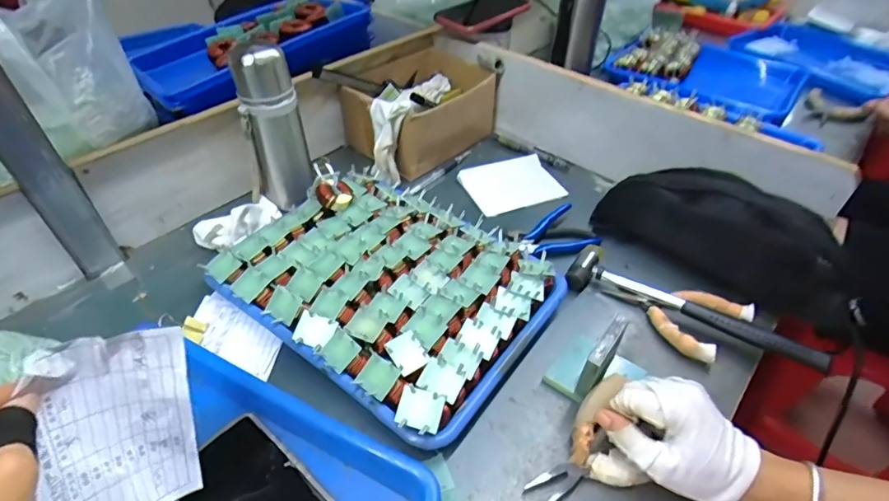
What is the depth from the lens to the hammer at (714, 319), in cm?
50.0
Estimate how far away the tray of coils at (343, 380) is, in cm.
50.5
